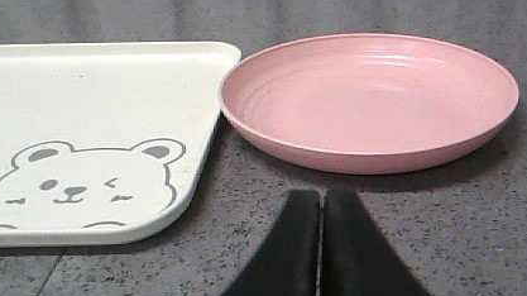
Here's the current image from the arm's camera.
what's the forward distance to the tray at (54,143) from the fingertips along the gripper's pointing direction
1. 0.56 meters
2. 0.26 meters
3. 0.38 meters
4. 0.81 meters

2

Along the approach axis only, how far from the fingertips to the pink plate at (358,104)?
1. 0.51 meters
2. 0.30 meters

2

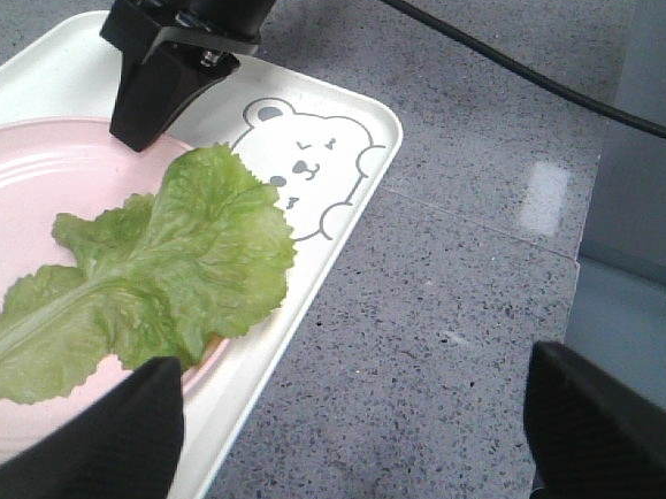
what's the forward distance to the pink plate at (59,164) from the fingertips along the gripper's pointing direction
1. 0.25 meters
2. 0.14 meters
3. 0.45 meters

1

Along the approach axis only, how far from the fingertips to the tray at (314,138)?
1. 0.08 meters
2. 0.15 meters
3. 0.28 meters

3

